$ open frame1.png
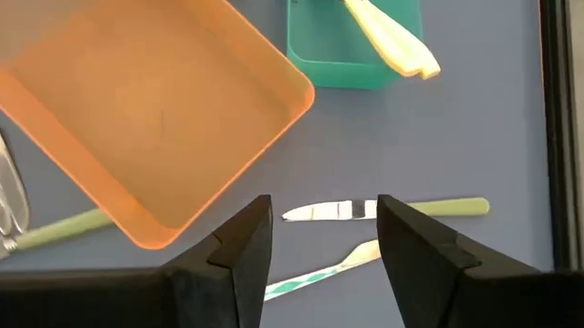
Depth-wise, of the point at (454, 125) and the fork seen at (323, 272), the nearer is the fork seen at (323, 272).
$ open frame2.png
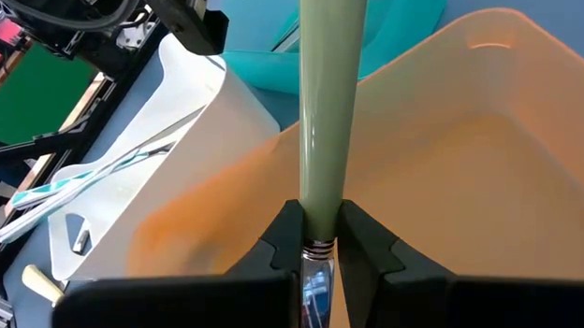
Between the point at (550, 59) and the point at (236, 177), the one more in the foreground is the point at (550, 59).
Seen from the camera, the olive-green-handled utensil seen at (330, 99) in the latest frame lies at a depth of 3.2 in.
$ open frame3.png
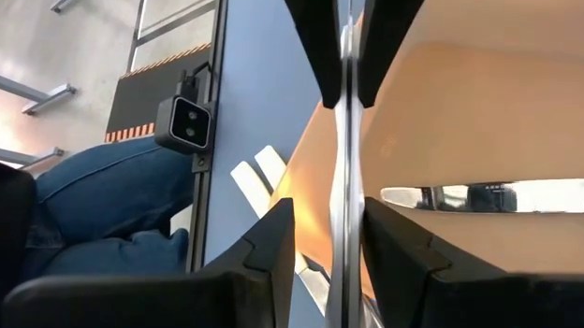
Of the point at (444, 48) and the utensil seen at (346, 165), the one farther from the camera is the point at (444, 48).
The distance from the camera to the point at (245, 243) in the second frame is 9.8 in.
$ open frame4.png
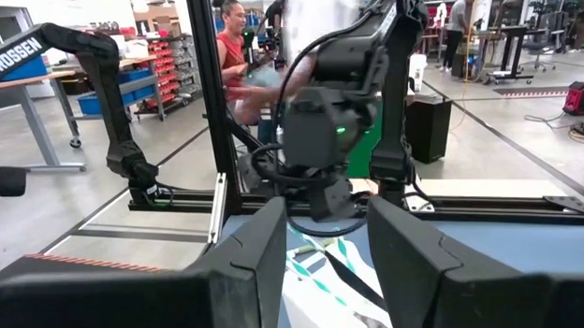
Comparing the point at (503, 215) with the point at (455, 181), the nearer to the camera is the point at (503, 215).
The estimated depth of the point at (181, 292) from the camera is 1.4 in.
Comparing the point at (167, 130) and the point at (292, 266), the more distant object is the point at (167, 130).
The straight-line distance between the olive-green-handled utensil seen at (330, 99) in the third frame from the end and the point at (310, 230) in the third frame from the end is 1.4 in.
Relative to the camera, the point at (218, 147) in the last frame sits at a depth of 26.5 in.
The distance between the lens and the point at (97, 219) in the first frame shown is 10.9 in.
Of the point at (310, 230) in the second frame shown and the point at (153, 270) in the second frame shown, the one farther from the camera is the point at (153, 270) in the second frame shown.
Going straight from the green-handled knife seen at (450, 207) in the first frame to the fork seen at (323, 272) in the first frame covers 6.1 in.
